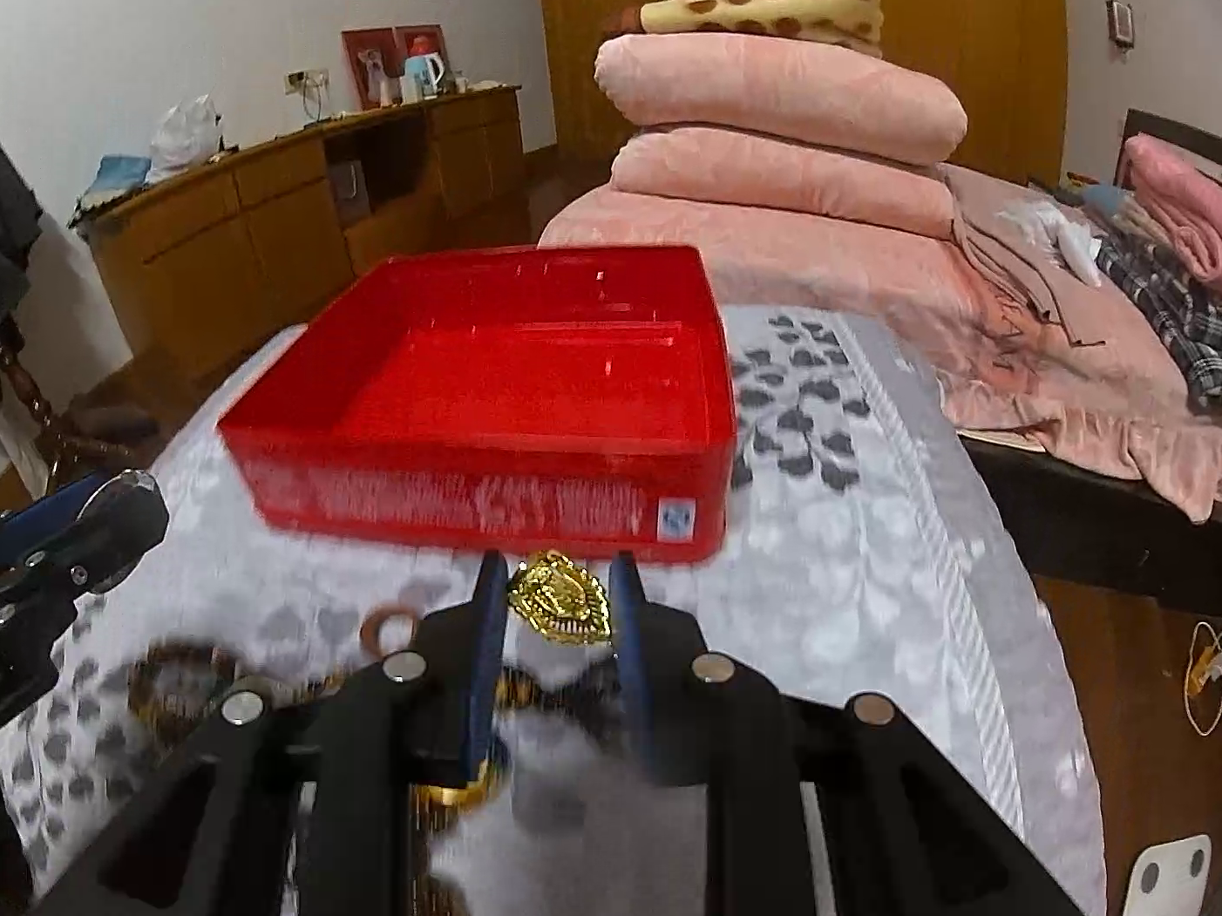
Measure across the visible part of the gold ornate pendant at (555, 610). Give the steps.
Real span ≈ 1.9 cm
Endpoints: (536, 631), (591, 573)
Span in the image = √((591 - 536)² + (631 - 573)²) = 80 px
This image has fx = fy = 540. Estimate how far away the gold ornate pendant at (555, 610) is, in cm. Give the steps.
Distance from the camera = focal length · real span / span in the image = 540 · 1.9 / 80 = 12.8 cm
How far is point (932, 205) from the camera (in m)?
0.665
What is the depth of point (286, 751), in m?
0.058
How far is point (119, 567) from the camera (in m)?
0.107
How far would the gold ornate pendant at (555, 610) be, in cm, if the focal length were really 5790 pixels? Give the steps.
Distance from the camera = focal length · real span / span in the image = 5790 · 1.9 / 80 = 137.5 cm
